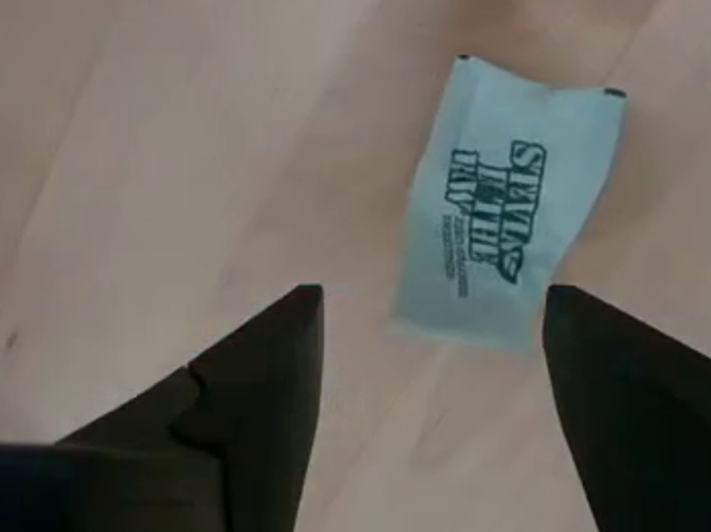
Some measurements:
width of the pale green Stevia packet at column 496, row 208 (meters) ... 0.035
